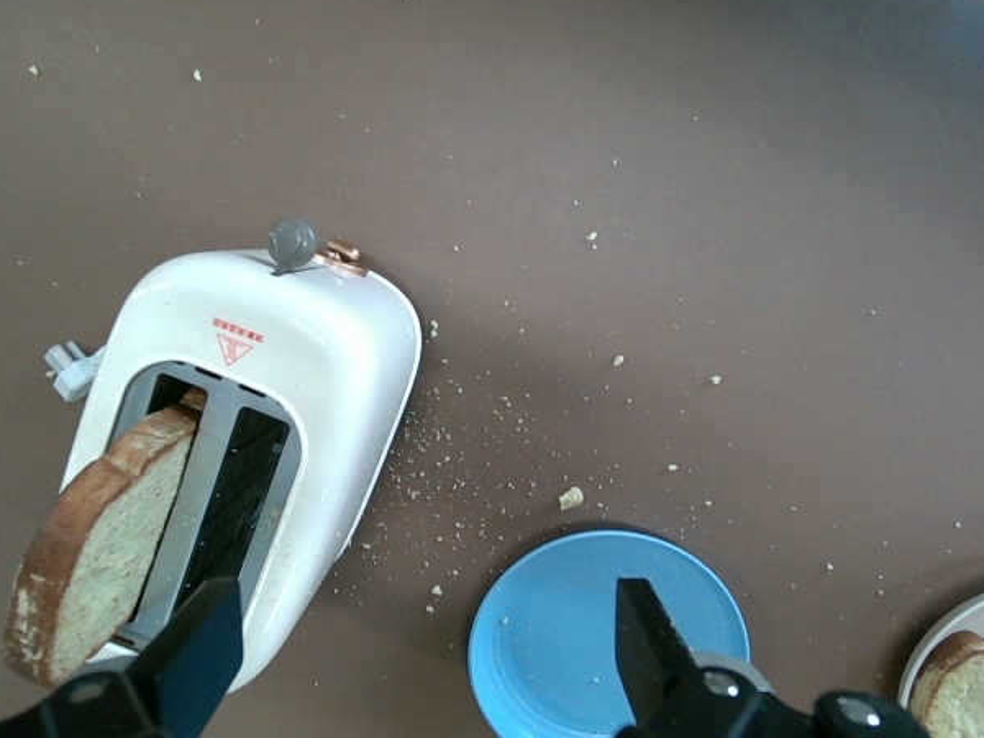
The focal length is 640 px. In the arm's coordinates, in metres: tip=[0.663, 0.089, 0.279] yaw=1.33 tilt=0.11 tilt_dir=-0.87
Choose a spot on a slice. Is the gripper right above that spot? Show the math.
Slice: pixel (89, 558)
Spot straight below the gripper: (483, 368)
Gap right in the picture ≈ -0.142 m
Gap up in the picture ≈ -0.028 m
Picture right, in the arm's axes = (cos(yaw), sin(yaw)) = (cos(1.33), sin(1.33)) = (0.238, 0.971)
Picture up, in the arm's axes = (-sin(yaw), cos(yaw)) = (-0.971, 0.238)
Move = gap right × picture right + gap up × picture up = -0.142 × (0.238, 0.971) + (-0.028) × (-0.971, 0.238) = (-0.007, -0.145) m
New position = tip + move = (0.663, 0.089) + (-0.007, -0.145) = (0.656, -0.056) m
Length of the move = √((-0.007)² + (-0.145)²) = 0.145 m
Lined up (within 0.02 m)? 0.145 ≥ 0.02, so no
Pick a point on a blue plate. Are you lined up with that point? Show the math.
Blue plate: pixel (543, 679)
Spot straight below the gripper: (483, 368)
Gap right in the picture ≈ 0.042 m
Gap up in the picture ≈ -0.237 m
Picture right, in the arm's axes = (cos(yaw), sin(yaw)) = (cos(1.33), sin(1.33)) = (0.238, 0.971)
Picture up, in the arm's axes = (-sin(yaw), cos(yaw)) = (-0.971, 0.238)
Move = gap right × picture right + gap up × picture up = 0.042 × (0.238, 0.971) + (-0.237) × (-0.971, 0.238) = (0.240, -0.016) m
New position = tip + move = (0.663, 0.089) + (0.240, -0.016) = (0.903, 0.073) m
Length of the move = √(0.240² + (-0.016)²) = 0.241 m
Lined up (within 0.02 m)? 0.241 ≥ 0.02, so no
